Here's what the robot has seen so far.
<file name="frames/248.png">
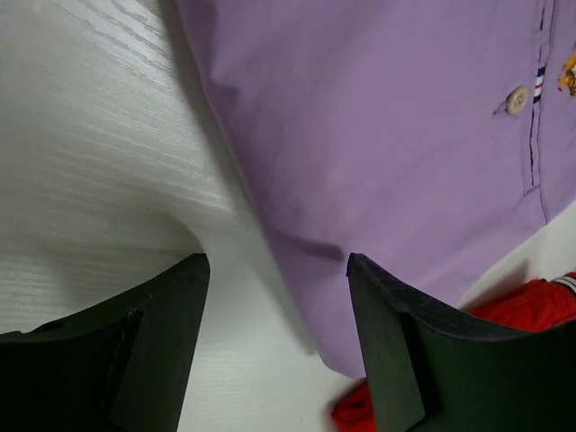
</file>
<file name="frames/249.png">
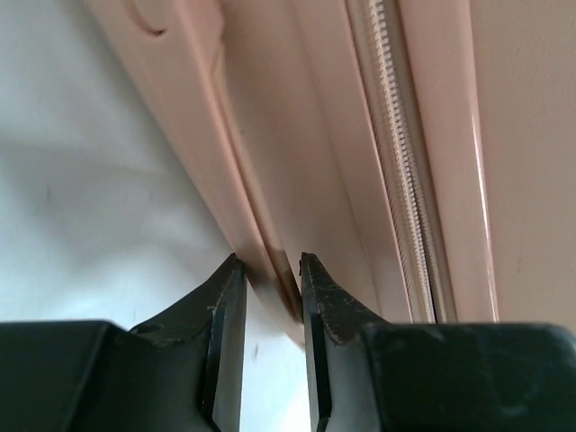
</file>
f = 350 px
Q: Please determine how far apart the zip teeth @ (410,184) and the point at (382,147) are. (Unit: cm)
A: 2.1
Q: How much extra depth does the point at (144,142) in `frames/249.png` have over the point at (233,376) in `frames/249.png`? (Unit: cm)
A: 6.1
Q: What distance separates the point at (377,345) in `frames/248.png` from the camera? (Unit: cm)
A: 10.1
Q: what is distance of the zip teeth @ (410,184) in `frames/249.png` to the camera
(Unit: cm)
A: 13.6
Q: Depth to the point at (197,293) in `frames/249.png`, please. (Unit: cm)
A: 9.7
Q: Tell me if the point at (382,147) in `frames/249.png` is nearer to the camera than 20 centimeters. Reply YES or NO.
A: YES
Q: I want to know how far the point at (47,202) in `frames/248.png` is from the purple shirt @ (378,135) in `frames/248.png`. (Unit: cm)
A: 12.3
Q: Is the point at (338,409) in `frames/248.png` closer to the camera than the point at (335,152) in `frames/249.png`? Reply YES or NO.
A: NO
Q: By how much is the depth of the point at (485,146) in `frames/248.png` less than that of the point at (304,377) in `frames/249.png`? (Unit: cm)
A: 9.7
